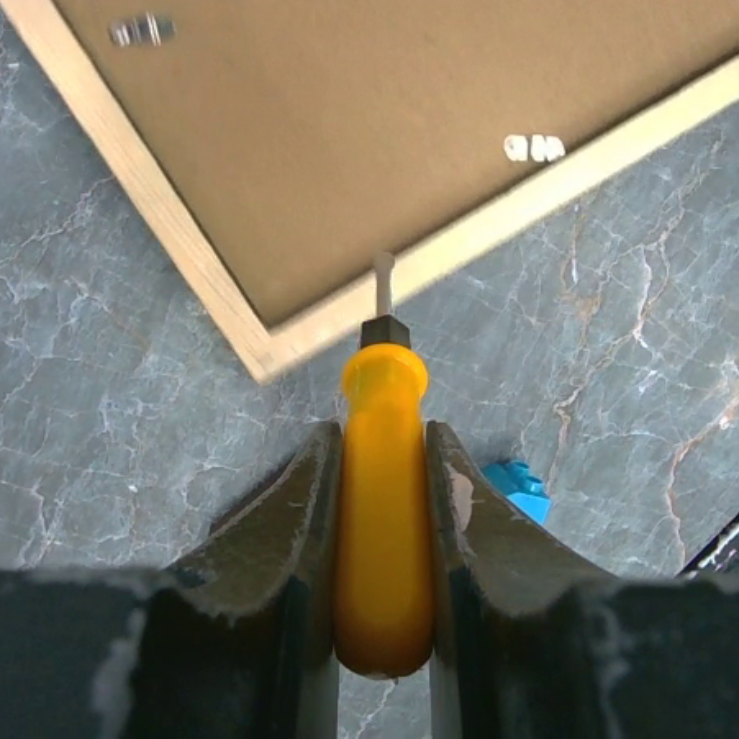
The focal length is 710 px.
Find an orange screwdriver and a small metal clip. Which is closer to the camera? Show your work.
Orange screwdriver: at (390, 472), depth ~ 11.3 cm
Small metal clip: at (145, 30), depth ~ 24.9 cm
Depths: 11.3 < 24.9
Closer: orange screwdriver
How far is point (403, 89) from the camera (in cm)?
26.6
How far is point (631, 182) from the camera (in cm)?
29.8
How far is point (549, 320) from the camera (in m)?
0.307
